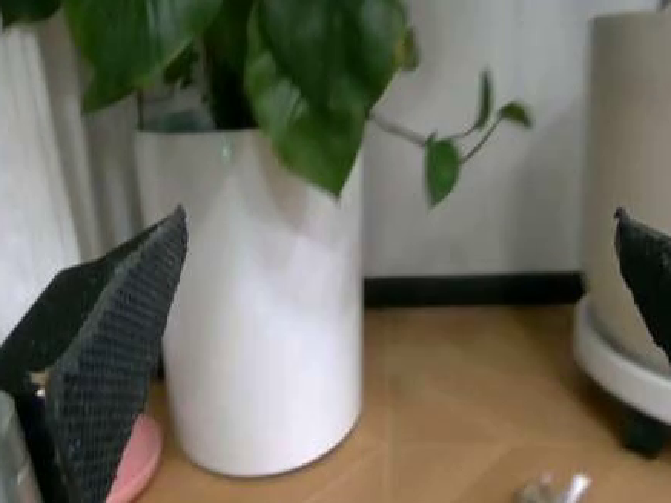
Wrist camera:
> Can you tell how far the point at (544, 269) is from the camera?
123 centimeters.
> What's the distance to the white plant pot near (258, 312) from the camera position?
74 centimeters.
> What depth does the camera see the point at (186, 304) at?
76 centimeters.
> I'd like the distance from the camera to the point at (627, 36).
70 centimeters.
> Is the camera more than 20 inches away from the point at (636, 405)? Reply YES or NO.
YES.
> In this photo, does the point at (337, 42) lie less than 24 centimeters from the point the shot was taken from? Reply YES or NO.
NO.
